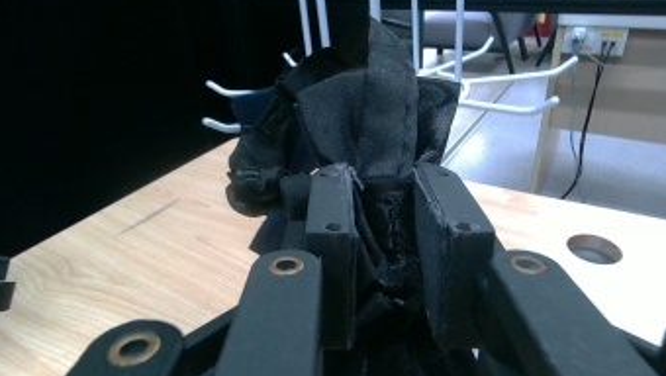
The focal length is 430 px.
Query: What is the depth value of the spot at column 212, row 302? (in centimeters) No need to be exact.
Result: 40 centimeters
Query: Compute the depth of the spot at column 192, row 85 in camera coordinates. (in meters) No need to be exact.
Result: 1.43 meters
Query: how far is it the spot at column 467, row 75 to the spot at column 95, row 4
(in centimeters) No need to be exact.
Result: 256 centimeters
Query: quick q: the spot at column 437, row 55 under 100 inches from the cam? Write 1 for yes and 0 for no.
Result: 0
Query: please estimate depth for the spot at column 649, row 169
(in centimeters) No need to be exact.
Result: 178 centimeters
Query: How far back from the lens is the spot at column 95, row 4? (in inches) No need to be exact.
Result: 43 inches
